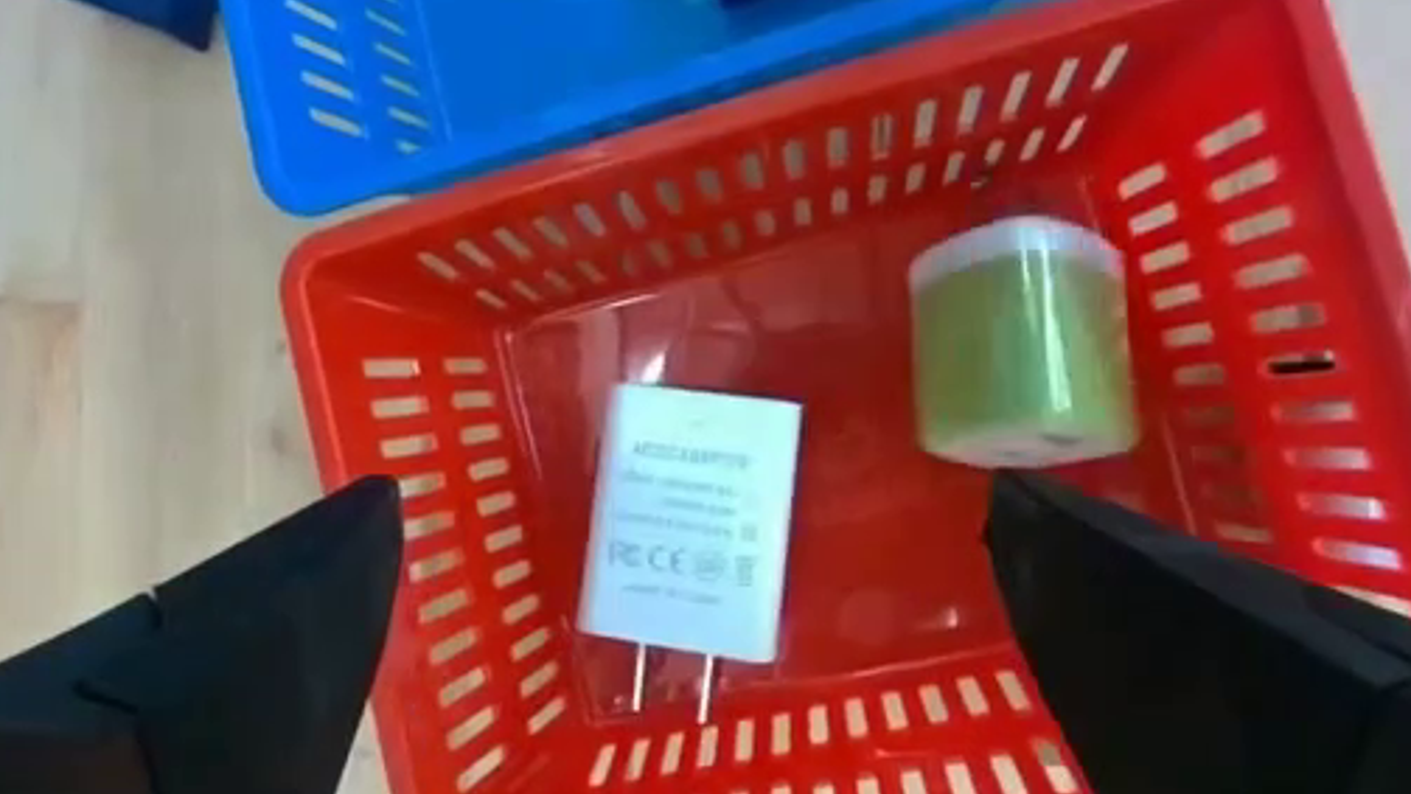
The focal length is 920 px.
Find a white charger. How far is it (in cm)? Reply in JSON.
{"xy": [691, 523], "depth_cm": 16.6}
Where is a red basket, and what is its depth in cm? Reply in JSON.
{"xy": [1308, 374], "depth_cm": 13.5}
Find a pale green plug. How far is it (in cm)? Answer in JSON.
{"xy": [1025, 343], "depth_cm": 15.1}
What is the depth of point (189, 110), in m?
0.220
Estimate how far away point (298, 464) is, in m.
0.212
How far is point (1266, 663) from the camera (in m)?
0.067
